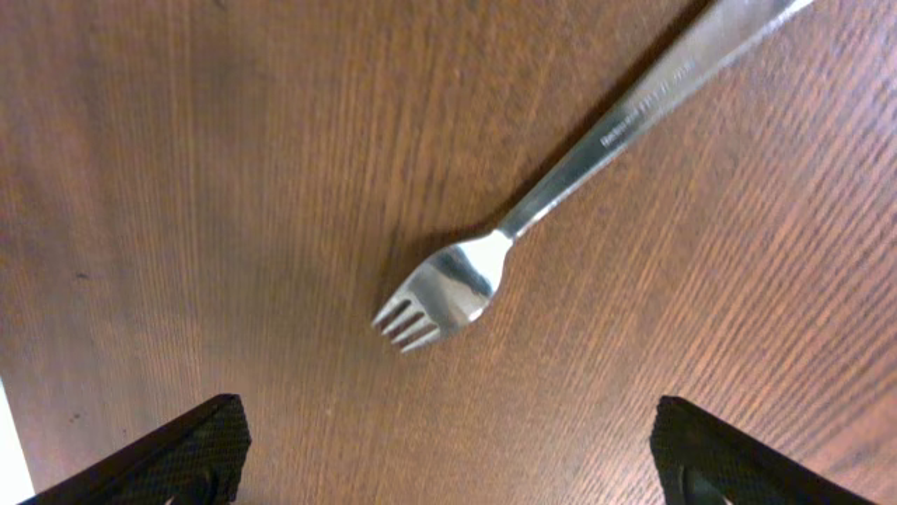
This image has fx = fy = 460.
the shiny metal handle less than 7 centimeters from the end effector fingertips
no
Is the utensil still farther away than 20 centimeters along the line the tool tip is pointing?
no
